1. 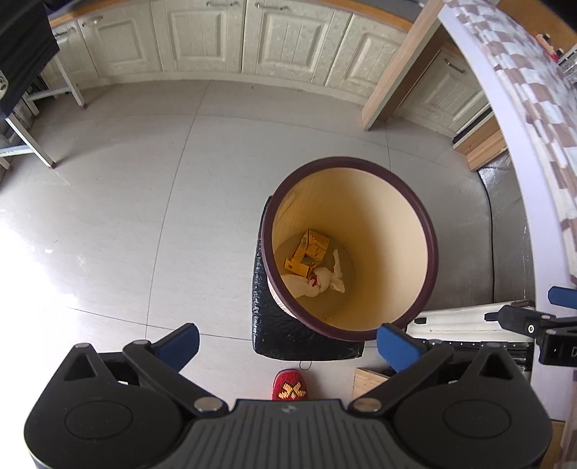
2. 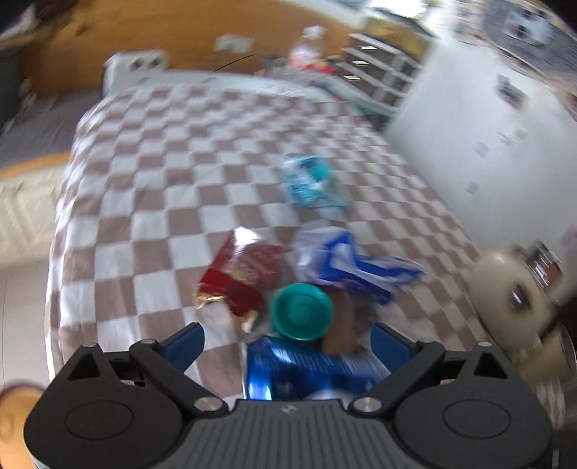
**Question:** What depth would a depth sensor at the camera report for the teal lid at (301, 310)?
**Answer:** Approx. 23.3 cm

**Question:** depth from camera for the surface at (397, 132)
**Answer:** Approx. 115.1 cm

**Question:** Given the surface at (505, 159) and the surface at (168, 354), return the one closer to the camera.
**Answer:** The surface at (168, 354)

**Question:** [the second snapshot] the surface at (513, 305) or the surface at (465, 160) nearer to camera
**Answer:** The surface at (513, 305)

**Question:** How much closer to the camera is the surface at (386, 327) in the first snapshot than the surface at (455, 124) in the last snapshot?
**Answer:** 74.8 cm

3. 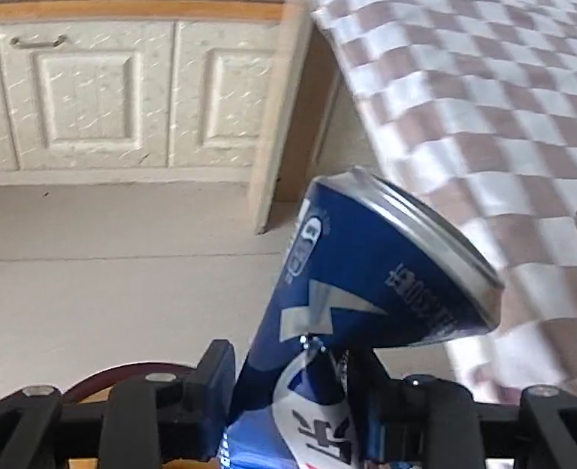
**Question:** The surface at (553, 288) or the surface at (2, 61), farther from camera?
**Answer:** The surface at (2, 61)

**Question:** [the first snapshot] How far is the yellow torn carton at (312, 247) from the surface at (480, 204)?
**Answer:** Approx. 102.7 cm

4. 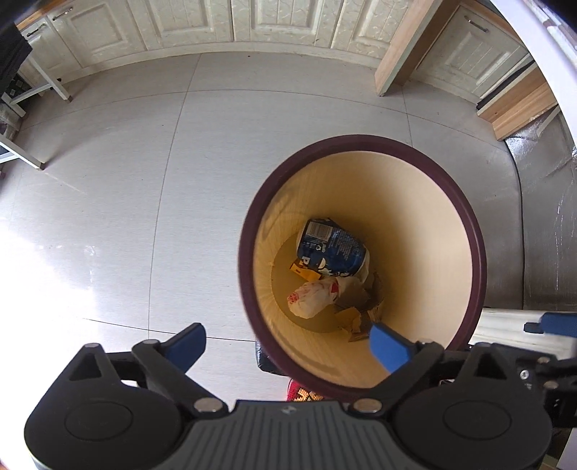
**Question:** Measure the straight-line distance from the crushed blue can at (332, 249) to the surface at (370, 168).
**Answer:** Approx. 15.9 cm

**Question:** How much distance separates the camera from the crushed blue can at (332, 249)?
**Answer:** Approx. 40.3 cm

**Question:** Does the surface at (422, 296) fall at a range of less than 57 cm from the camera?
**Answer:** Yep

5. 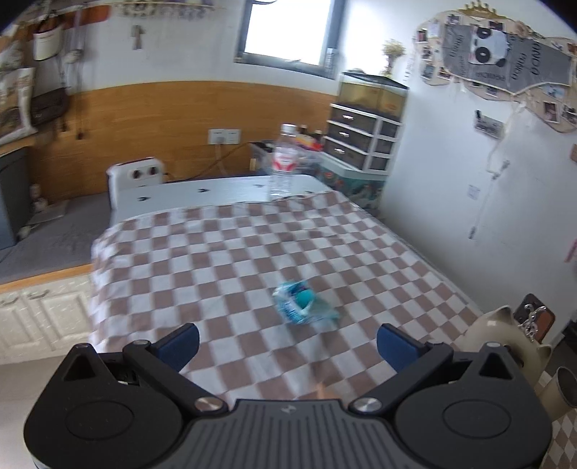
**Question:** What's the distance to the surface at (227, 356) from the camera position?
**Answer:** Approx. 33.0 cm

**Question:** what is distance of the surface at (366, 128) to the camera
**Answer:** Approx. 107.1 cm

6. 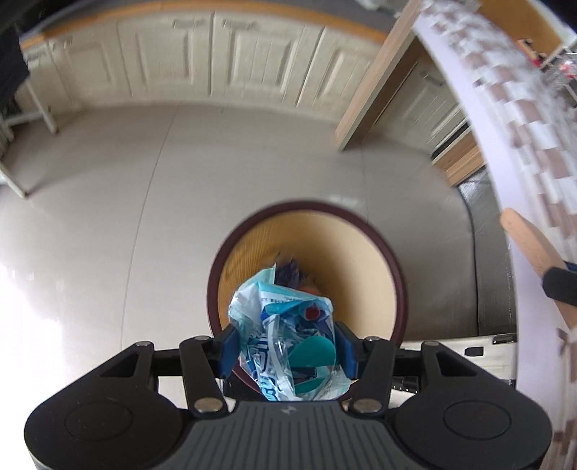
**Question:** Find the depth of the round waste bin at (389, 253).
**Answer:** Approx. 33.7 cm

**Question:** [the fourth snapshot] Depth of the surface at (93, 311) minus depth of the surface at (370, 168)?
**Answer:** Approx. 39.2 cm

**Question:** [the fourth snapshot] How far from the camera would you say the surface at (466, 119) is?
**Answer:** Approx. 82.5 cm

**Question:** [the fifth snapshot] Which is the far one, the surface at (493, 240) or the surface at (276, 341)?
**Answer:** The surface at (493, 240)

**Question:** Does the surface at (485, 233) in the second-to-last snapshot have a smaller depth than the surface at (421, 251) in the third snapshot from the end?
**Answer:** Nope

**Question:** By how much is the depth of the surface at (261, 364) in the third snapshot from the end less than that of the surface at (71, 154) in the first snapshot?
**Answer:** 30.6 cm

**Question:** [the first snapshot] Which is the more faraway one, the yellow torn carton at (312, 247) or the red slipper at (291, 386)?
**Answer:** The red slipper

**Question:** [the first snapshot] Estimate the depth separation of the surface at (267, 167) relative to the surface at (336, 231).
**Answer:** Approx. 32.3 cm

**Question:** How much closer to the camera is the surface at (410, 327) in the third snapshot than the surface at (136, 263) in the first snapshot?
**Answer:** 63.8 cm

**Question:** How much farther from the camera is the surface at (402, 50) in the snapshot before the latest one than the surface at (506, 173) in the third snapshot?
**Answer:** 52.9 cm

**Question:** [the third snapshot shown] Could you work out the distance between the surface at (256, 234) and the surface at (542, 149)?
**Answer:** Approx. 89.3 cm

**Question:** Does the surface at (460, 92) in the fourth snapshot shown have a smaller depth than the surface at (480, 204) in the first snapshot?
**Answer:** Yep

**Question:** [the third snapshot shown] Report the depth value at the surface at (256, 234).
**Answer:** Approx. 125.0 cm

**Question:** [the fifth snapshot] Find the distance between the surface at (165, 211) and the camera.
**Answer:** Approx. 56.6 cm

